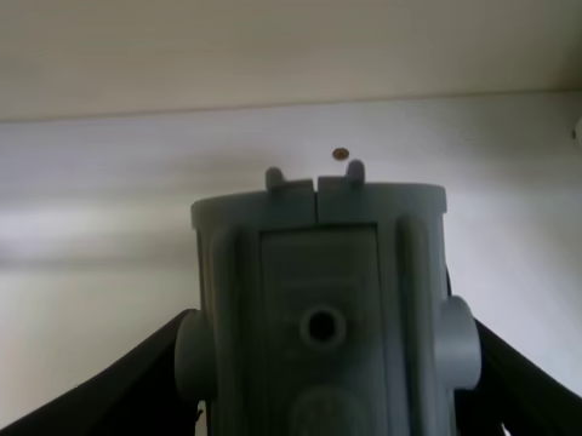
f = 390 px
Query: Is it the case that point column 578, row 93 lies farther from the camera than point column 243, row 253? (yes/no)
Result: Yes.
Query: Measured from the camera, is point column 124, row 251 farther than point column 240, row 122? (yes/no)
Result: No.
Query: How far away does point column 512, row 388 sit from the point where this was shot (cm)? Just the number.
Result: 7.4
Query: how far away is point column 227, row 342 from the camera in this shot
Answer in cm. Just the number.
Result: 7.0
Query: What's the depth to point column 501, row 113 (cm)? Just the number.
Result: 18.6
